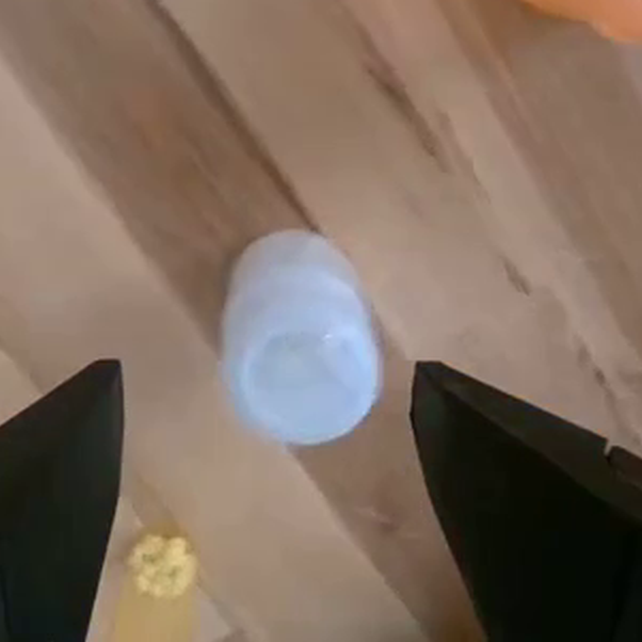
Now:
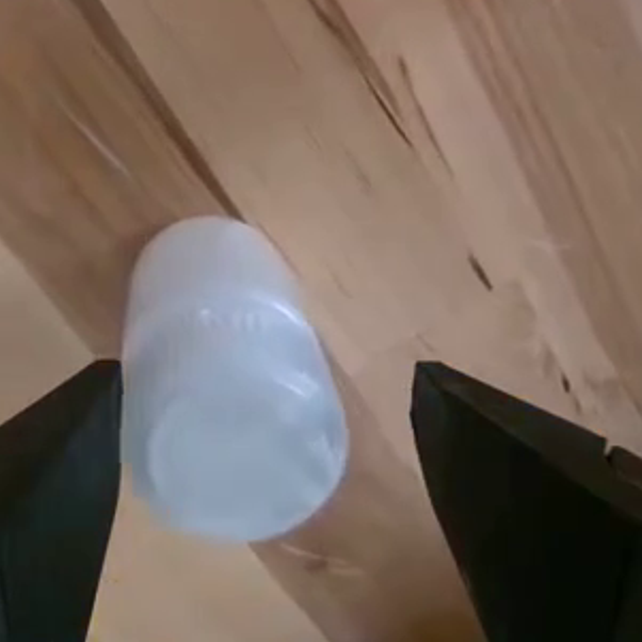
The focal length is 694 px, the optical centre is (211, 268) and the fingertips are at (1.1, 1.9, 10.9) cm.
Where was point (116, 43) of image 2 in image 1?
[223, 103]
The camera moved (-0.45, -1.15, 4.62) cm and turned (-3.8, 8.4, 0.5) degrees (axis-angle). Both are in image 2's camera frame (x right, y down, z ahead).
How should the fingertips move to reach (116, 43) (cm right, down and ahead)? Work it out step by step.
Same point in image 1: (223, 103)
Lens distortion: small
Corrected for the turn = (223, 103) rotated by (3.8, -8.4, -0.5) degrees = (118, 52)
Parallax in y = 52 - 43 = 9 px, too small to triangulate
Depth ≈ 13.1 cm
Right of the camera = (x - centre x) · depth / focal length = (116 - 211) · 13.1 / 694 = -1.8 cm
Down from the camera = (y - centre y) · depth / focal length = (43 - 268) · 13.1 / 694 = -4.2 cm
From the fingertips = (right, down, depth) - fingertips = (-1.8, -4.2, 13.1) - (1.1, 1.9, 10.9) = (-2.9, -6.1, 2.2) cm
Between the fingers? no
